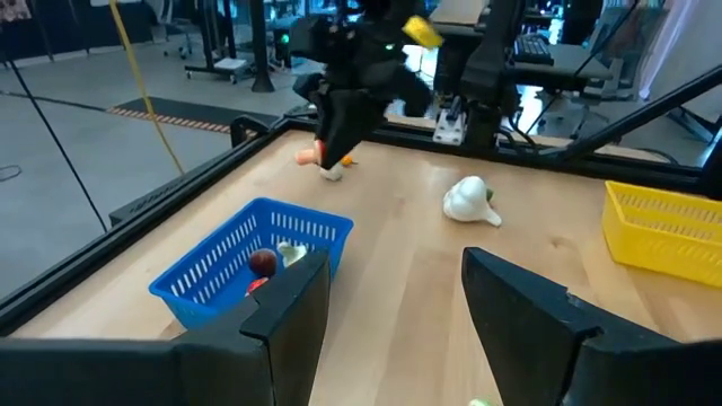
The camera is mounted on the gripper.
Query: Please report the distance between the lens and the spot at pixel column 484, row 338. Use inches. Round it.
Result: 4 inches from the camera.
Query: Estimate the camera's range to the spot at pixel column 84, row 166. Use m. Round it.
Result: Its depth is about 2.28 meters.
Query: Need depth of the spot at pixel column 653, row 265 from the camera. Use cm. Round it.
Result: Looks like 40 centimeters.
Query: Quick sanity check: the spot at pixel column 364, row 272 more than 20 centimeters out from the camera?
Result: Yes
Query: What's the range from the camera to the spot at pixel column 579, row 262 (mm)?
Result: That's 415 millimeters.
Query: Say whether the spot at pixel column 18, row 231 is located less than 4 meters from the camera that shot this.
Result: Yes
